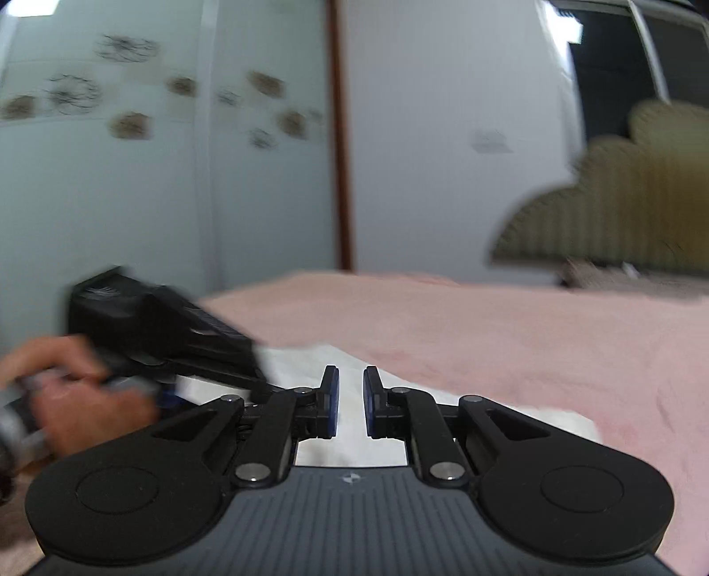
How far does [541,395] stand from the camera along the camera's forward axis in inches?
11.86

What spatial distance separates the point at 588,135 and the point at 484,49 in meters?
0.636

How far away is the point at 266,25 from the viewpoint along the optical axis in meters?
1.083

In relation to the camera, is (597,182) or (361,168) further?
(361,168)

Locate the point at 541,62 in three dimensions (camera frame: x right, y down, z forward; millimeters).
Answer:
(876, -1091, 1046)

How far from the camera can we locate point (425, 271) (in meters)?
1.605

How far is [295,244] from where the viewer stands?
1459 mm

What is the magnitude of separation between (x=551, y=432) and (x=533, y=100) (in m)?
1.610

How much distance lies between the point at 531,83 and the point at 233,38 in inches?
51.35

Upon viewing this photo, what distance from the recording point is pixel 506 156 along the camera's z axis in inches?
49.93

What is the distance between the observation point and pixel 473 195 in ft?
4.578

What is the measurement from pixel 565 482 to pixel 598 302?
692mm

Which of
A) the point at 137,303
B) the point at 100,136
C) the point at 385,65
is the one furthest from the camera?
the point at 385,65

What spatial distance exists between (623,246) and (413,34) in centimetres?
143.7

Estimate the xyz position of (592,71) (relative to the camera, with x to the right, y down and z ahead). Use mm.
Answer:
(1123, -1062, 948)

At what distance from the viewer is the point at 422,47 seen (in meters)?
1.297

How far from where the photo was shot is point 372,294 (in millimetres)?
691

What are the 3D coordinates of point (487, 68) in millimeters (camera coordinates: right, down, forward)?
(640, -1084, 1183)

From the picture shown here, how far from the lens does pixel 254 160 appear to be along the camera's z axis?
3.903ft

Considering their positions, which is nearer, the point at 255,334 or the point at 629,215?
the point at 255,334

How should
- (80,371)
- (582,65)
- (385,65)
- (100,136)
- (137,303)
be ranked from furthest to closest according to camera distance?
(385,65) > (582,65) > (100,136) > (137,303) > (80,371)

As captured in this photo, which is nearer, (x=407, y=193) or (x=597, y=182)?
(x=597, y=182)

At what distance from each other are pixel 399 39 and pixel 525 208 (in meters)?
1.099
